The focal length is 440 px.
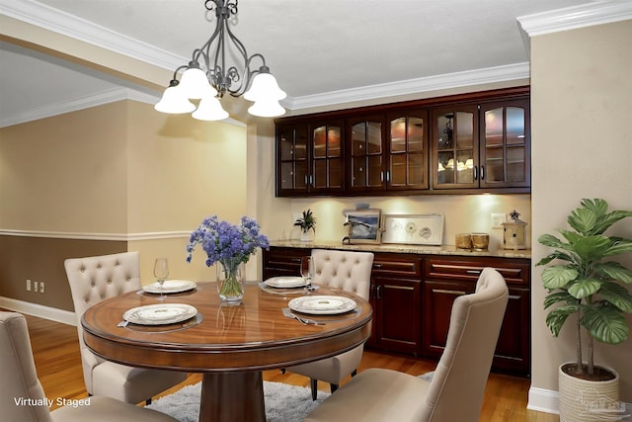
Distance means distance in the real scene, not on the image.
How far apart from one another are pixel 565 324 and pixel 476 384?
1.68m

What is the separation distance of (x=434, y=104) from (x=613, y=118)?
4.94 ft

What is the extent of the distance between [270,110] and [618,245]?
2007 mm

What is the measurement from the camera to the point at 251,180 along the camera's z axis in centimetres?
471

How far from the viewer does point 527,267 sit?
3238 mm

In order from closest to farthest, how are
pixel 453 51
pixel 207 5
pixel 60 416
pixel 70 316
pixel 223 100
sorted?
pixel 60 416, pixel 207 5, pixel 453 51, pixel 223 100, pixel 70 316

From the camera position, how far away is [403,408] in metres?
1.72

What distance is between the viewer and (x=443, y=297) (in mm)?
3570

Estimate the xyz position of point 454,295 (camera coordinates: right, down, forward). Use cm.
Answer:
(112, 69, 352)

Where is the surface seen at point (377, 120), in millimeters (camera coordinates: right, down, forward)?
(591, -870, 4176)

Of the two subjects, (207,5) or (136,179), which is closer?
(207,5)

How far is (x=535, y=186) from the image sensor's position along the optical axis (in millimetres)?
2857

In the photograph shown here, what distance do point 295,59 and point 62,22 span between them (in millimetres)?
1620

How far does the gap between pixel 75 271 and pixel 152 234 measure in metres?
2.32

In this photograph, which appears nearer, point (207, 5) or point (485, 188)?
point (207, 5)

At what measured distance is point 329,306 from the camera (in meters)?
1.88

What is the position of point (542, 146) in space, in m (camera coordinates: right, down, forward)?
(1.48, -0.42, 2.84)

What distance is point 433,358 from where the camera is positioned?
3.64 meters

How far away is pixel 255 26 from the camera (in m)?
2.88

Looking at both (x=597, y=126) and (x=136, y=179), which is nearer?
(x=597, y=126)

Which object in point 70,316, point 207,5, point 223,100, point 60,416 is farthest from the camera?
point 70,316

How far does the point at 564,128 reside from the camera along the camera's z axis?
9.11ft

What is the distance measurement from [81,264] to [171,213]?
2503 millimetres
